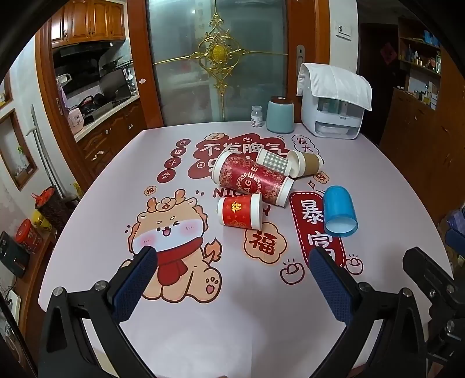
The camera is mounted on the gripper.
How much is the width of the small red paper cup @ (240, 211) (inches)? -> 3.2 in
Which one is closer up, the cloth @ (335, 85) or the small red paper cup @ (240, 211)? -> the small red paper cup
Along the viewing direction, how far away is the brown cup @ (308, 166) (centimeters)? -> 42.1 cm
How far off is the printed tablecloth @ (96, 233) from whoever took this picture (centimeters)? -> 34.9 cm
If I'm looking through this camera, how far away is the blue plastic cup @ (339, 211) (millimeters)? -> 293 mm
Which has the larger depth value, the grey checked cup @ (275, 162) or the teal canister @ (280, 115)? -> the teal canister
